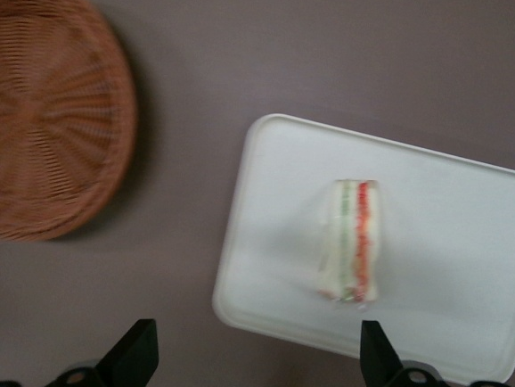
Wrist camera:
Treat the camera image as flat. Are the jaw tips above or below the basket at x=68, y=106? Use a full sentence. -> The jaw tips appear below the basket at x=68, y=106 in the camera image.
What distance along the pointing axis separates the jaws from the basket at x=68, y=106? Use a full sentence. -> The fingertips would draw level with the basket after a forward move of 26.7 cm.
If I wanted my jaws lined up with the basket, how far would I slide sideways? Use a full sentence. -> The sideways correction needed to align the end effector with the basket is 24.4 cm left.
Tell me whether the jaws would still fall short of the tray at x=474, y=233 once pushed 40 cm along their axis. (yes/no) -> no
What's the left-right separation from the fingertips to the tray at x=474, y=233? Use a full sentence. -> Centering the tool tip on the tray at x=474, y=233 calls for a sideways translation of 23.3 cm right.
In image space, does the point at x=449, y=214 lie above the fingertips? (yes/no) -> Yes.
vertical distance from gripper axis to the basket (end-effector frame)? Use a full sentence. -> In gripper coordinates, the vertical delta from the gripper's pointing axis to the basket is 13.6 cm up.
